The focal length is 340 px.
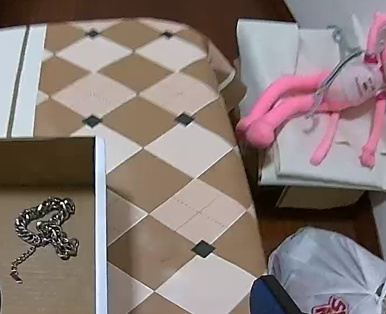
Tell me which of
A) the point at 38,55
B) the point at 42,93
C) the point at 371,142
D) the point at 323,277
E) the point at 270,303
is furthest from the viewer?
the point at 371,142

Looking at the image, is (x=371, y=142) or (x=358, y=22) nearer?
(x=371, y=142)

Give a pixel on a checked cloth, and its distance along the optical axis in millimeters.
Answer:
(166, 152), 290 millimeters

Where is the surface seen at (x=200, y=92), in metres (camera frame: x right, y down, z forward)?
(0.008, -0.063, 0.330)

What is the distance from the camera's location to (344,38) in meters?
0.762

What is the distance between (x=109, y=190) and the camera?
0.262 metres

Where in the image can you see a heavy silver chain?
(47,226)

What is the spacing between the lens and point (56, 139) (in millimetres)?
200

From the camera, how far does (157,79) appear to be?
330 millimetres

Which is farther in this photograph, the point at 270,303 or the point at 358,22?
the point at 358,22

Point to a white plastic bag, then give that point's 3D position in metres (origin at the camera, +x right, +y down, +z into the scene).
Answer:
[331, 279], at (0.272, 0.220, 0.583)

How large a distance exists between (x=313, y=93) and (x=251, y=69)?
0.149 meters

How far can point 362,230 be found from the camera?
0.757m

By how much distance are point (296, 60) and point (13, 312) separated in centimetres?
75.9

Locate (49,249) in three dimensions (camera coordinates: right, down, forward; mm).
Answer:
(-103, 67, 227)

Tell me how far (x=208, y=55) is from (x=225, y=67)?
2.91 inches

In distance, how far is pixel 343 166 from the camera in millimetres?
644

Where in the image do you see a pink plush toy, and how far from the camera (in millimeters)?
[343,85], 666 millimeters

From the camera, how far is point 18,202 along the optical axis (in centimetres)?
23.7

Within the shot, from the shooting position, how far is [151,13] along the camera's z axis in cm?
107.2

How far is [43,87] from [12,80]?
0.118 feet
